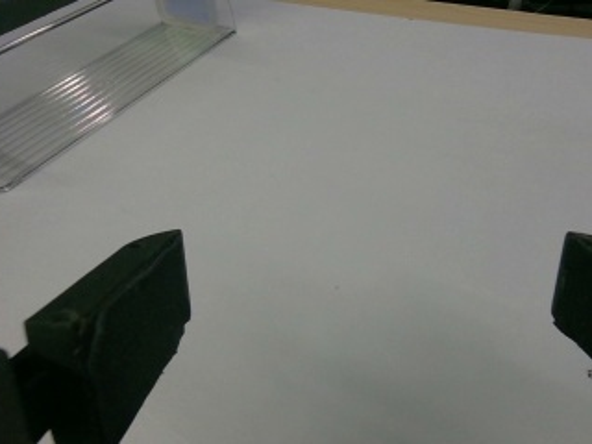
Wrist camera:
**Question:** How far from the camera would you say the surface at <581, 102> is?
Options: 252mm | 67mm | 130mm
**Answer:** 252mm

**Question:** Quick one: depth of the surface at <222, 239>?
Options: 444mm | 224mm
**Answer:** 224mm

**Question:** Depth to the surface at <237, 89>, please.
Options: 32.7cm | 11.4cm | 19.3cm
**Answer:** 32.7cm

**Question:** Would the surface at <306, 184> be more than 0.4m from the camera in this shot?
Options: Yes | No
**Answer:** No

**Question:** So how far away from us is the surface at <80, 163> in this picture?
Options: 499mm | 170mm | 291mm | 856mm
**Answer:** 291mm

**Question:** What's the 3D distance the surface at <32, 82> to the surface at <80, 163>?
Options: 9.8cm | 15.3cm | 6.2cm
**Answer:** 15.3cm

